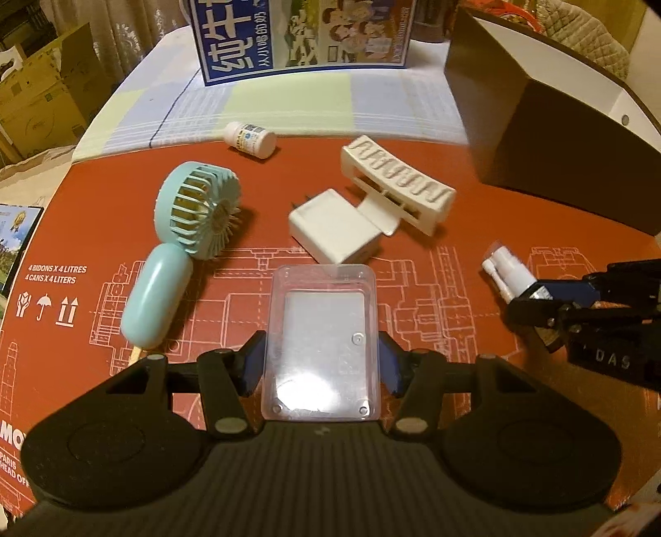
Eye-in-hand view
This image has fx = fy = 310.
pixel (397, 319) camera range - 19.4 cm
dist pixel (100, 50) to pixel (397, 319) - 183.5 cm
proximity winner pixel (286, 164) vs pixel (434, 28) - Pixel (286, 164)
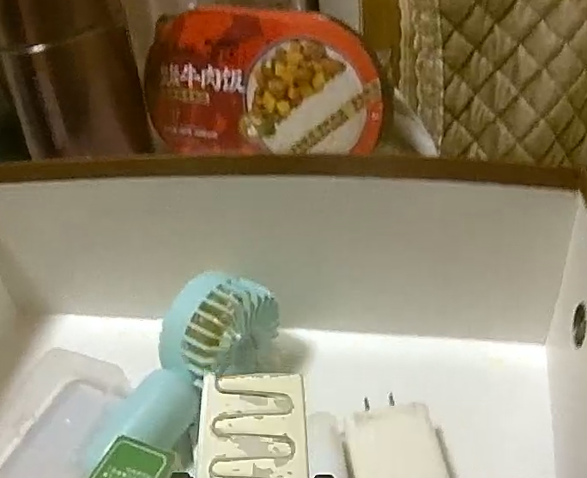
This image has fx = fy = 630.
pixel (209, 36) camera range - 48.1 cm
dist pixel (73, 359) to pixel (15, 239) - 8.1 cm
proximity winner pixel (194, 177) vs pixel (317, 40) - Pixel (194, 177)
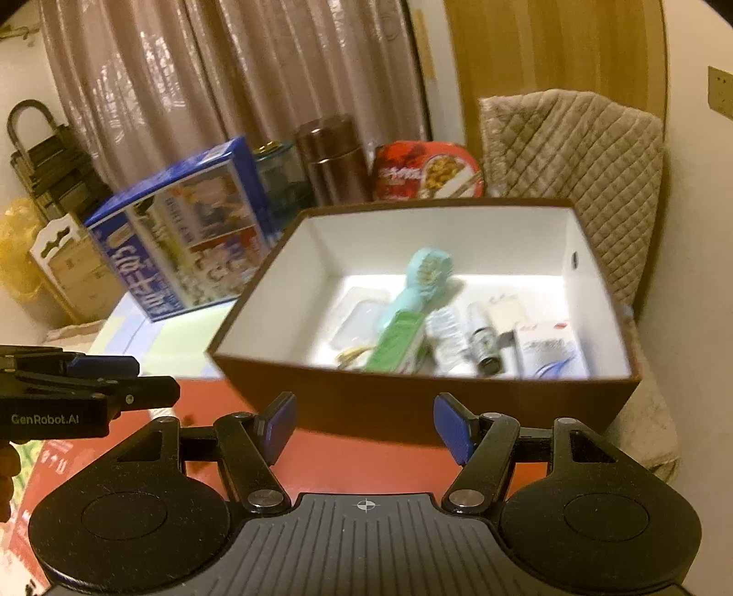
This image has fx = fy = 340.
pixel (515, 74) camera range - 46.9 cm
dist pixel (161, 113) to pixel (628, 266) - 191.2 cm
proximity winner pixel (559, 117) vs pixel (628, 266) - Pixel (559, 117)
